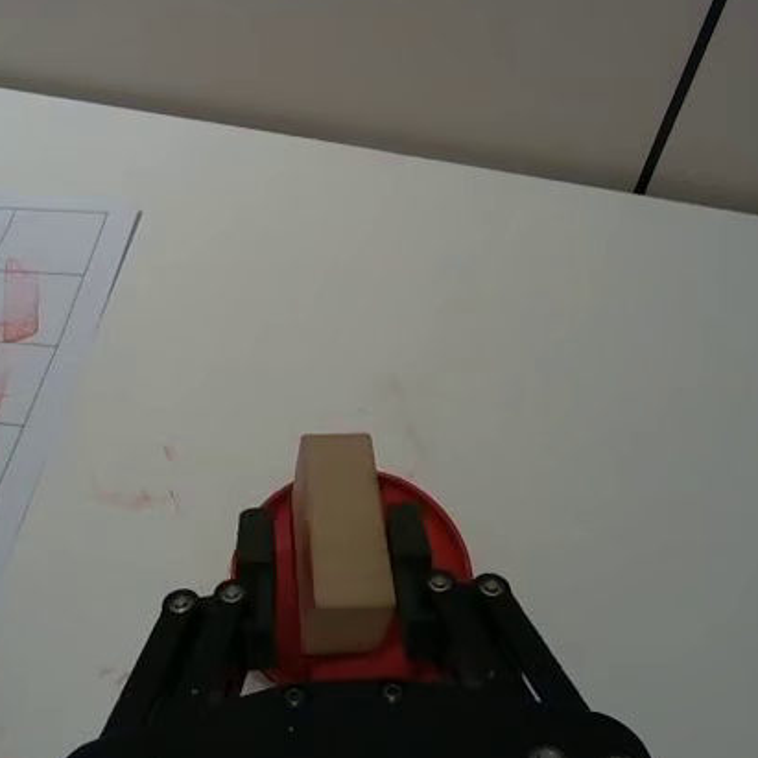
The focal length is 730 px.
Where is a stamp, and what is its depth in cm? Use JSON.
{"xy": [336, 537], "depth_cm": 15.8}
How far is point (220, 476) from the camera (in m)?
0.226
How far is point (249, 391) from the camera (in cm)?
24.4
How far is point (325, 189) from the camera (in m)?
0.299
